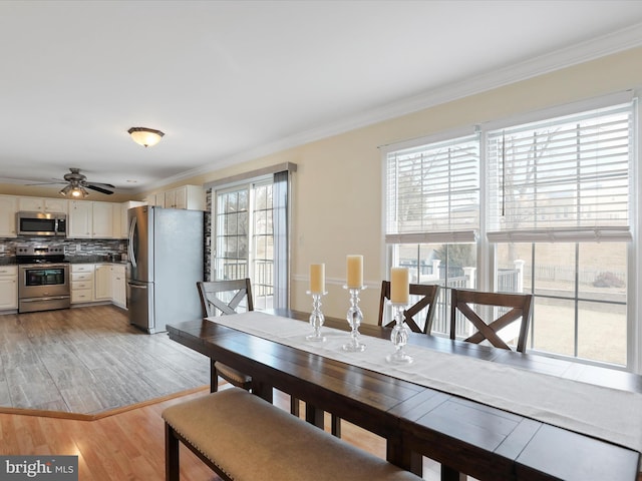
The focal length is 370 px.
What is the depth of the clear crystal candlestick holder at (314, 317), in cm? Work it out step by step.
Edges: (317, 292), (315, 341)
True span: about 25.0 cm
Span in pixels = sqrt((317 - 315)^2 + (341 - 292)^2) = 49 px
Distance from the camera = focal length * true span / span in pixels = 370 * 25.0 / 49 = 188.8 cm
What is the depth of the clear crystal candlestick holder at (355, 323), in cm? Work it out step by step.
Edges: (356, 288), (353, 352)
True span: about 29.8 cm
Span in pixels = sqrt((356 - 353)^2 + (352 - 288)^2) = 64 px
Distance from the camera = focal length * true span / span in pixels = 370 * 29.8 / 64 = 172.3 cm
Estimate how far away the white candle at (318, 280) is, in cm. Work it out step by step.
Edges: (317, 263), (317, 294)
True span: about 15.4 cm
Span in pixels = 294 - 263 = 31 px
Distance from the camera = focal length * true span / span in pixels = 370 * 15.4 / 31 = 183.8 cm
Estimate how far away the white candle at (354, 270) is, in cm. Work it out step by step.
Edges: (355, 255), (355, 289)
True span: about 16.2 cm
Span in pixels = 289 - 255 = 34 px
Distance from the camera = focal length * true span / span in pixels = 370 * 16.2 / 34 = 176.3 cm
